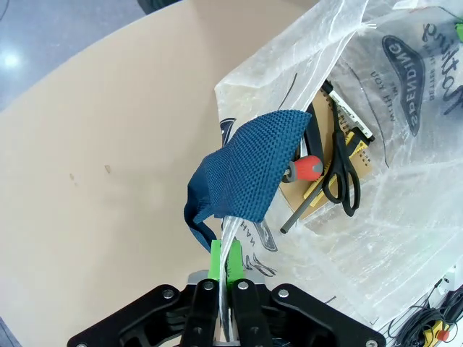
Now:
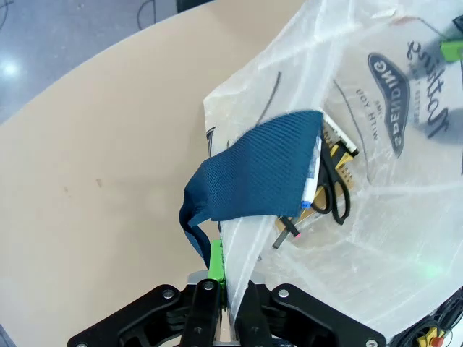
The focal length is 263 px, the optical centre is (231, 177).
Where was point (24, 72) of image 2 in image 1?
[25, 62]
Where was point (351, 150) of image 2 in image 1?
[368, 135]
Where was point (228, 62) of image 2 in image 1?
[244, 46]
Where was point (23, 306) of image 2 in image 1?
[26, 302]
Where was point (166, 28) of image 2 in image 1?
[178, 10]
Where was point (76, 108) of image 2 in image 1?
[83, 92]
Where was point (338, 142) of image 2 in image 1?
[354, 128]
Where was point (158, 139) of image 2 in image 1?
[170, 124]
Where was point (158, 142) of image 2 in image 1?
[170, 127]
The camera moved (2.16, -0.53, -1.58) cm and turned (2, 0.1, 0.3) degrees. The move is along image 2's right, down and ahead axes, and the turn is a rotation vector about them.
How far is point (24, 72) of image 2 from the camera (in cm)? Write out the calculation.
Match in image 1: (25, 62)
Lens distortion: too large to triangulate
Depth by eye ≈ 112.0 cm
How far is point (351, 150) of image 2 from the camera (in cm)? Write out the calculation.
Match in image 1: (368, 135)
Lens distortion: too large to triangulate
Depth by eye ≈ 35.4 cm
